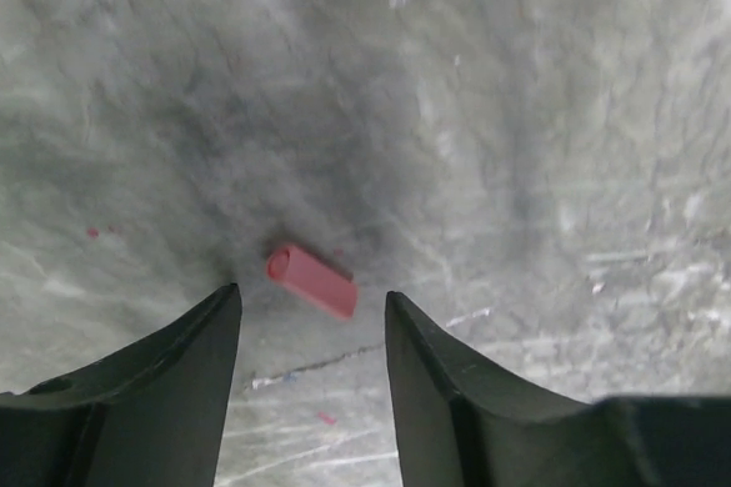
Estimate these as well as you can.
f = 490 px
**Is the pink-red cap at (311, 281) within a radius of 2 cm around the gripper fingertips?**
Yes.

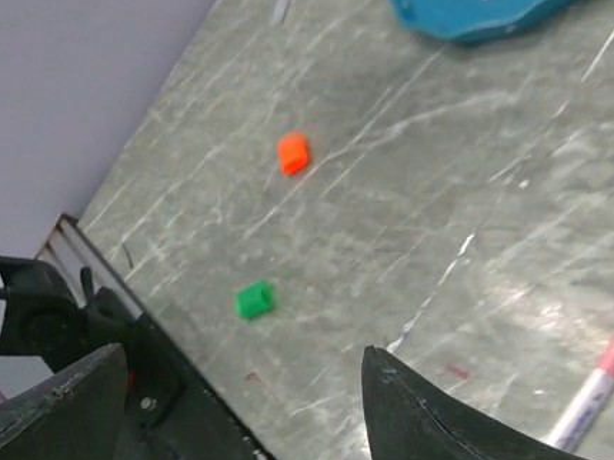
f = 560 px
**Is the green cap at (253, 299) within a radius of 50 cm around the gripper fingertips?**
Yes.

